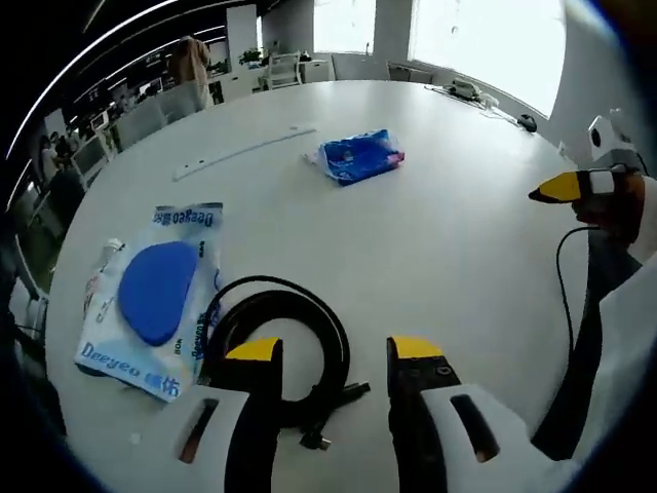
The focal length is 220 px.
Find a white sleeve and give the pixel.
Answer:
(626, 339)

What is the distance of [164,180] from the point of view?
0.303 meters

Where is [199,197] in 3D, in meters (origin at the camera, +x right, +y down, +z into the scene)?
(-0.193, -0.066, 0.262)

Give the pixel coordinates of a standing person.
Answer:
(191, 62)

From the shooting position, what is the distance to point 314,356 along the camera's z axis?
0.473 ft

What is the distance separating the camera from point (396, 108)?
1.767 feet

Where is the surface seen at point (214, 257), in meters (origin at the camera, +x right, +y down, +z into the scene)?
(-0.120, 0.013, 0.192)

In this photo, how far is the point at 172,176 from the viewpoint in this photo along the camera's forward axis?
1.016 ft

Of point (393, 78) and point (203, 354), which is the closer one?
point (203, 354)

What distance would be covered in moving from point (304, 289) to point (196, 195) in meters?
0.227

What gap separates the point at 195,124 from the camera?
1.658 ft

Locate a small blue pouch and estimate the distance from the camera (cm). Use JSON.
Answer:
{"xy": [359, 157], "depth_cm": 30.2}

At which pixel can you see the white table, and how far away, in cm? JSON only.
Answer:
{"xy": [441, 236], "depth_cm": 21.8}

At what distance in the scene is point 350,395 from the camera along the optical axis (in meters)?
0.121

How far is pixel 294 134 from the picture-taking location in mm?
379

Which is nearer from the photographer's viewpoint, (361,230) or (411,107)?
(361,230)

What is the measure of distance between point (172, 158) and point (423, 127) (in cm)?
59.1

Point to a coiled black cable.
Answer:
(334, 354)

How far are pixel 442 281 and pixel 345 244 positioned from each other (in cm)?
10.1

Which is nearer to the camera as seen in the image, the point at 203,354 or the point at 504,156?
the point at 203,354

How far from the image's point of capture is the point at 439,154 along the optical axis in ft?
1.144

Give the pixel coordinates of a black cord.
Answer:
(564,298)

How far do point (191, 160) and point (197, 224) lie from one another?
23.5 cm
